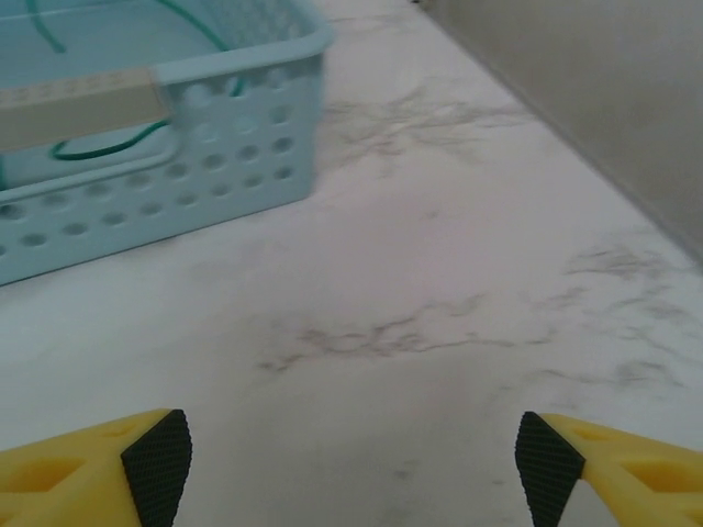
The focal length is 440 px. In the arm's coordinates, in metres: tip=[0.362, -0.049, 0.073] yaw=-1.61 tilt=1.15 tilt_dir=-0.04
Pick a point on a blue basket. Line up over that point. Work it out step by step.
Blue basket: at (231, 158)
Where the gripper would land: (350, 495)
Offset right in the picture ≈ -0.049 m
Offset up in the picture ≈ 0.112 m
Picture right, in the arm's axes = (cos(yaw), sin(yaw)) = (cos(-1.61), sin(-1.61)) = (-0.039, -0.999)
Picture up, in the arm's axes = (-sin(yaw), cos(yaw)) = (0.999, -0.039)
Move = offset right × picture right + offset up × picture up = -0.049 × (-0.039, -0.999) + 0.112 × (0.999, -0.039) = (0.114, 0.045) m
Goal = tip + move = (0.362, -0.049) + (0.114, 0.045) = (0.476, -0.004) m
Length of the move = √(0.114² + 0.045²) = 0.123 m
Lined up already (within 0.02 m)? 0.123 ≥ 0.02, so no
